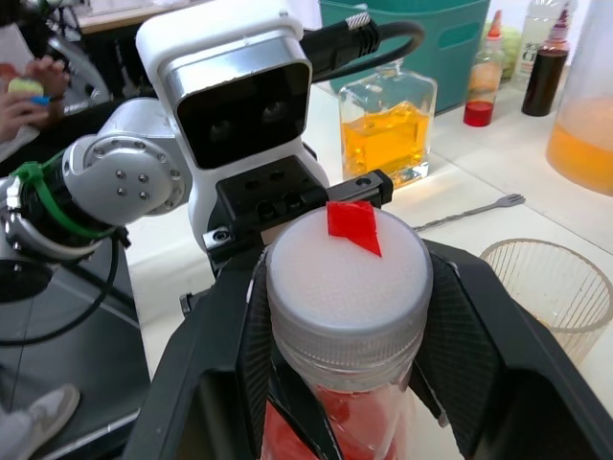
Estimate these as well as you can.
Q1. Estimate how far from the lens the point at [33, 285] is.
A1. 25.4 centimetres

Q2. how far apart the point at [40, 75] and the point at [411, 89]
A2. 90.8 centimetres

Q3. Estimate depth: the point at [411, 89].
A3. 38.9 centimetres

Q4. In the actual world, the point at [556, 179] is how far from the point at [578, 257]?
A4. 25.7 centimetres

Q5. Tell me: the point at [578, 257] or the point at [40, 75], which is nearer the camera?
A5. the point at [578, 257]

